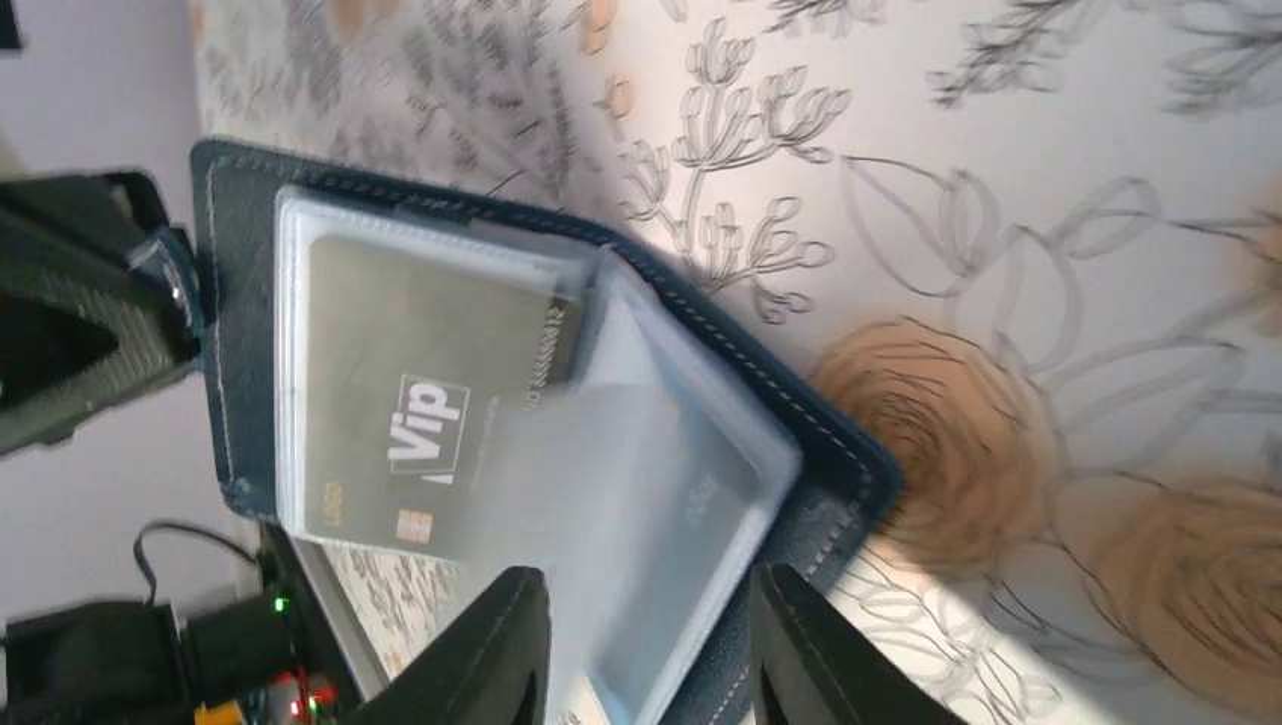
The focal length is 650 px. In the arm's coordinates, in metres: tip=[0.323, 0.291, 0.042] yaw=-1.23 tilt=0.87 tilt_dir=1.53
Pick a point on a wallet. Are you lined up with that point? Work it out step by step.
Wallet: pixel (847, 482)
Where the gripper would land if lowered straight down: (771, 547)
Error right in the picture ~ 0.012 m
Error up in the picture ~ 0.013 m
Picture right, in the arm's axes = (cos(yaw), sin(yaw)) = (cos(-1.23), sin(-1.23)) = (0.334, -0.942)
Picture up, in the arm's axes = (-sin(yaw), cos(yaw)) = (0.942, 0.334)
Move = error right * picture right + error up * picture up = 0.012 * (0.334, -0.942) + 0.013 * (0.942, 0.334) = (0.016, -0.007) m
New position = tip + move = (0.323, 0.291) + (0.016, -0.007) = (0.339, 0.284) m
Length of the move = sqrt(0.016**2 + (-0.007)**2) = 0.017 m
Lined up (within 0.02 m)? 0.017 < 0.02, so yes
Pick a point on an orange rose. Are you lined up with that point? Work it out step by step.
Orange rose: pixel (910, 378)
Where the gripper would land if lowered straight down: (771, 547)
Error right in the picture ~ 0.021 m
Error up in the picture ~ 0.031 m
Picture right, in the arm's axes = (cos(yaw), sin(yaw)) = (cos(-1.23), sin(-1.23)) = (0.334, -0.942)
Picture up, in the arm's axes = (-sin(yaw), cos(yaw)) = (0.942, 0.334)
Move = error right * picture right + error up * picture up = 0.021 * (0.334, -0.942) + 0.031 * (0.942, 0.334) = (0.036, -0.009) m
New position = tip + move = (0.323, 0.291) + (0.036, -0.009) = (0.359, 0.282) m
Length of the move = sqrt(0.036**2 + (-0.009)**2) = 0.037 m
Lined up (within 0.02 m)? 0.037 >= 0.02, so no
